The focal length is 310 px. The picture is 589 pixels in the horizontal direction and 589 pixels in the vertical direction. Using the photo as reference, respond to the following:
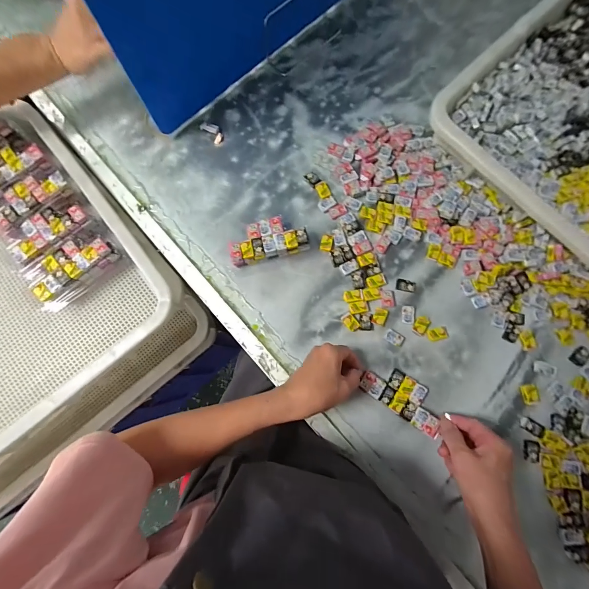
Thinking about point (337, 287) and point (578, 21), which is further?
point (578, 21)

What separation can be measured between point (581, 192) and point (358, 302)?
0.375 m

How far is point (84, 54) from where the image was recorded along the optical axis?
450 millimetres

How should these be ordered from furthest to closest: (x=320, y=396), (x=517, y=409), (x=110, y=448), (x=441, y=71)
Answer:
(x=441, y=71)
(x=517, y=409)
(x=320, y=396)
(x=110, y=448)

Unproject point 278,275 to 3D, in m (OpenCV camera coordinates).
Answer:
(-0.025, -0.029, 0.481)

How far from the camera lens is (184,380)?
0.920 m

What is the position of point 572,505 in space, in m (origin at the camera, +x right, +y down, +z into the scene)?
(0.364, 0.276, 0.404)

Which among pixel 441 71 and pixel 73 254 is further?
pixel 441 71

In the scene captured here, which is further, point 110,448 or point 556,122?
point 556,122

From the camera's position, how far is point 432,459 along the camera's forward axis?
0.420m

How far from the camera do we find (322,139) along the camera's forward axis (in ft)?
1.725

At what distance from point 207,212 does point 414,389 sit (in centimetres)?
41.4

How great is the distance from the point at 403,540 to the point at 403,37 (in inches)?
29.98

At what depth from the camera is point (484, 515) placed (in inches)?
12.60

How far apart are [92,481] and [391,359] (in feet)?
1.203

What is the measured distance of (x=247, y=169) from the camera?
520mm

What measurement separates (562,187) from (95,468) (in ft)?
2.205

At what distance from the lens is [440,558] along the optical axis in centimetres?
39.8

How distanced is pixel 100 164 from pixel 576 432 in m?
0.832

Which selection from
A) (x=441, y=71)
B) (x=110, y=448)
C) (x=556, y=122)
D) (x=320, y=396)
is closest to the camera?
(x=110, y=448)

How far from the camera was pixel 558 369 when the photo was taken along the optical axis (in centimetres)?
43.9

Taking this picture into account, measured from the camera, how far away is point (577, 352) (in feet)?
1.468

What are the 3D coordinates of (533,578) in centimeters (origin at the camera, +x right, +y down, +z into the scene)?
(22.5, 26.7, 29.1)
